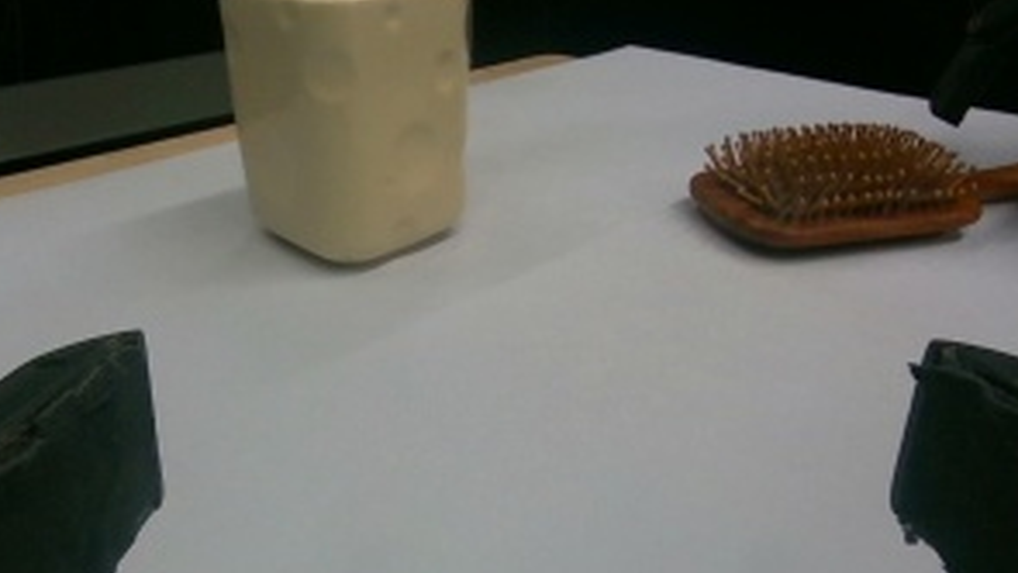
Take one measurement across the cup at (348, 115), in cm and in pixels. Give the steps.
True size ≈ 10.0 cm
Edges: (237, 119), (468, 111)
Size in the image = sqrt((468 - 237)^2 + (119 - 111)^2) = 231 px
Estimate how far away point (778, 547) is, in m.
0.20
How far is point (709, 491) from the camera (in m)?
0.21
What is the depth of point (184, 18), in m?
1.77
